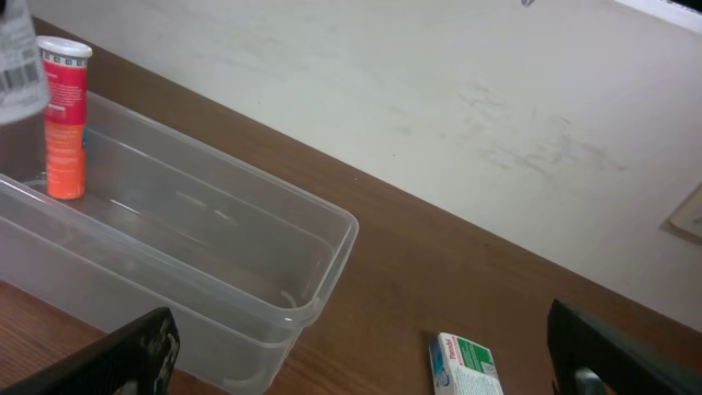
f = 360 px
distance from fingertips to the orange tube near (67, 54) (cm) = 31
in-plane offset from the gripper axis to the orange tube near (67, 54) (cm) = 22 left, 6 up
